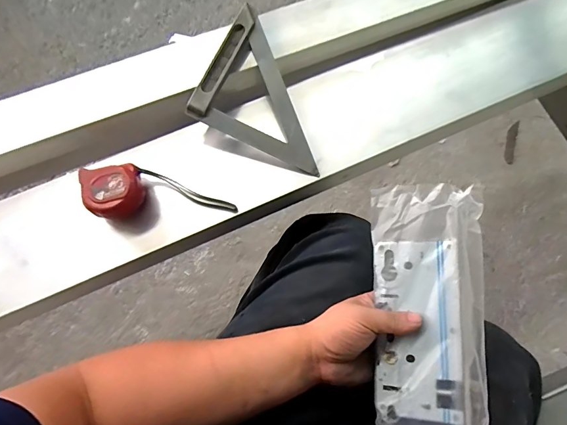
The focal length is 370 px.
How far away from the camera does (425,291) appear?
365 mm

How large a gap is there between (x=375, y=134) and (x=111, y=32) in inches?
42.00

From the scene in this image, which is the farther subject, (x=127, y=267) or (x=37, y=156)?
(x=37, y=156)

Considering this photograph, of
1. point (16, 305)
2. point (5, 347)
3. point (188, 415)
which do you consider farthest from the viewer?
point (5, 347)

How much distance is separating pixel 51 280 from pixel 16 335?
2.026 feet

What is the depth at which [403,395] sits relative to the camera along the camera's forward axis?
1.166ft

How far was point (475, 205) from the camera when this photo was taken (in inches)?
14.25

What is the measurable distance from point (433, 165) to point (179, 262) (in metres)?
0.704

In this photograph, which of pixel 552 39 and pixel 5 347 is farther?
pixel 5 347

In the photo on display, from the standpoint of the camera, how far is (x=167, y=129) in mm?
545

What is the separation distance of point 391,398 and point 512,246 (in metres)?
0.748

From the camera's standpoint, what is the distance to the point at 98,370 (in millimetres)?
338

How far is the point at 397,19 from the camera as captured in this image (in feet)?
1.795

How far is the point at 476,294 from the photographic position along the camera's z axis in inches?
13.64

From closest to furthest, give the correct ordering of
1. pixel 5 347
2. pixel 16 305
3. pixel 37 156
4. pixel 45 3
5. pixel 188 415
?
pixel 188 415 < pixel 16 305 < pixel 37 156 < pixel 5 347 < pixel 45 3

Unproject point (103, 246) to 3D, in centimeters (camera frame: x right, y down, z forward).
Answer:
(-22.0, 4.3, 47.8)

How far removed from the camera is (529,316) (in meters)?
0.849

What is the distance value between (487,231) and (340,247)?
0.661 m

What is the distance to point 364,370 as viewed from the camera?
0.375 metres

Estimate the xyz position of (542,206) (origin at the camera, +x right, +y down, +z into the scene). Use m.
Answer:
(0.692, -0.016, 0.948)

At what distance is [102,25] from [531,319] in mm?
1465

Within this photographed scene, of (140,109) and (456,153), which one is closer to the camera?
(140,109)

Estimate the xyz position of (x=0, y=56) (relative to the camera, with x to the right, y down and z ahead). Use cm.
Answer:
(-81.9, -45.3, 117.1)
